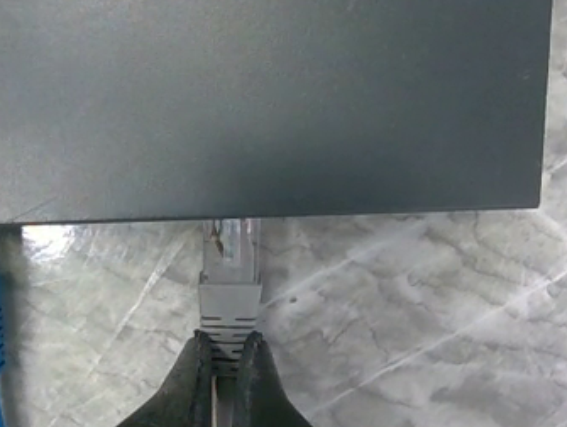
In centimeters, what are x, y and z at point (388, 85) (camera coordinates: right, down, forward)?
(1.9, -2.3, 12.6)

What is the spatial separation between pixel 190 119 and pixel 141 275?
0.146ft

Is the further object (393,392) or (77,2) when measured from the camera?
(393,392)

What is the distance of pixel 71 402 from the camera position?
6.03 inches

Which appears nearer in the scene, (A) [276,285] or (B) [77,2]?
(B) [77,2]

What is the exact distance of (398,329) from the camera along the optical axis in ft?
0.517

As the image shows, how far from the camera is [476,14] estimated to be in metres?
0.125

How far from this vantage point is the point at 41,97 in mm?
120

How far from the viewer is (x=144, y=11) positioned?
120 mm

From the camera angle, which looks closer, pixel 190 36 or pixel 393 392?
pixel 190 36

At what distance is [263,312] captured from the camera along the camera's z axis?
0.154 m

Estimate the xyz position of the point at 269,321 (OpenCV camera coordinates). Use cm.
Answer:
(-0.3, 2.5, 15.5)

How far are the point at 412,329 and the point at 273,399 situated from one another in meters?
0.064

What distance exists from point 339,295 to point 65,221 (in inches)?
2.56

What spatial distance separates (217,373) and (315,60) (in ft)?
0.194

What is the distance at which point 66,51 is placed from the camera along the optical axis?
11.9 cm

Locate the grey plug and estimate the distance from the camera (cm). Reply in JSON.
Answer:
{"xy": [234, 278], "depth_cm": 14.4}

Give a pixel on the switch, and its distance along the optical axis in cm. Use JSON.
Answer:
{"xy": [122, 58], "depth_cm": 12.0}

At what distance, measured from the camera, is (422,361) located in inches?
6.26
